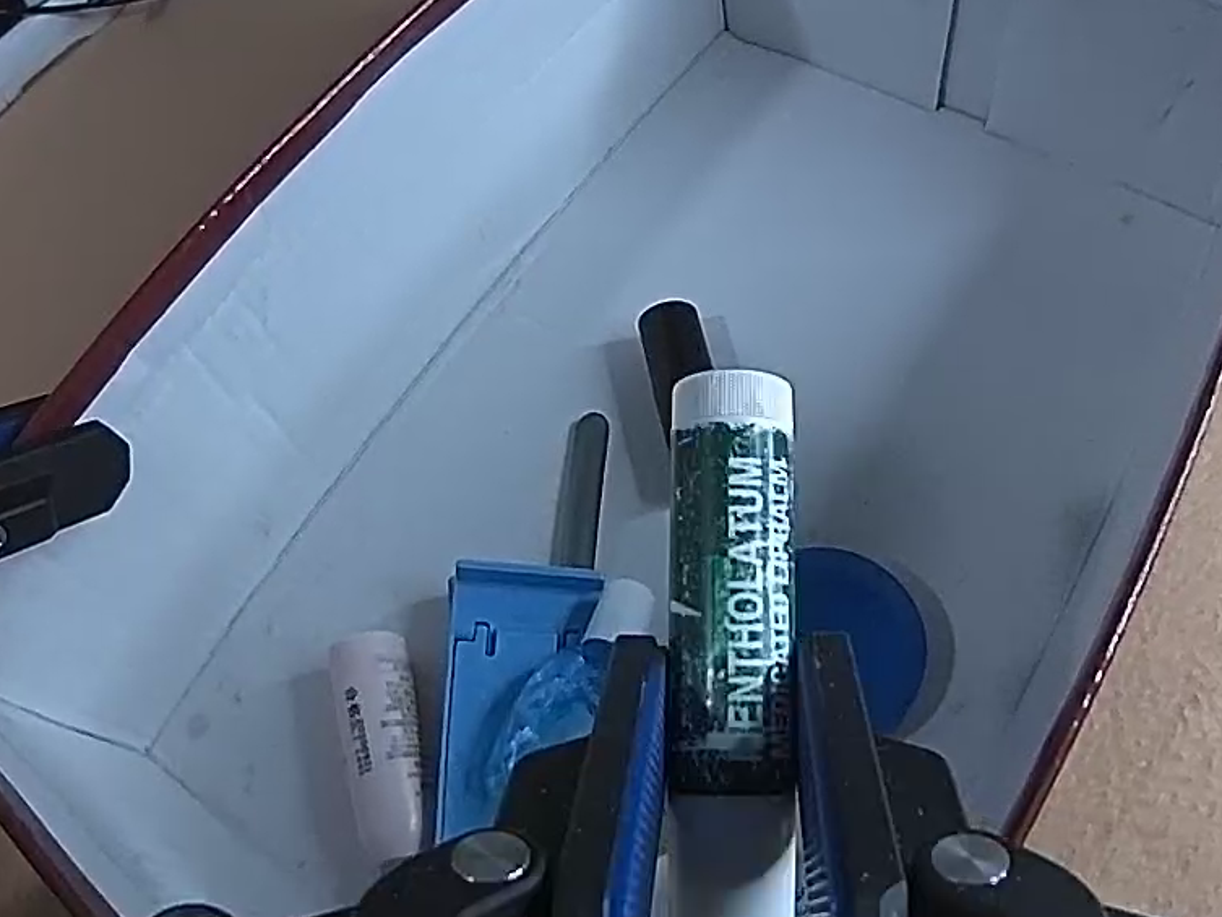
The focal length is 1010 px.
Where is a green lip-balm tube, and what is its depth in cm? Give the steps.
Pixel: (727, 417)
Edge pixels: (669, 657), (793, 655)
Apparent span = sqrt((793 - 669)^2 + (657 - 655)^2) = 124 px
Actual span: about 1.4 cm
Distance = focal length * actual span / apparent span = 1010 * 1.4 / 124 = 11.4 cm
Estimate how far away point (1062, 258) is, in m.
0.284
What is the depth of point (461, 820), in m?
0.202
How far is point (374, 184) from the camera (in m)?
0.224
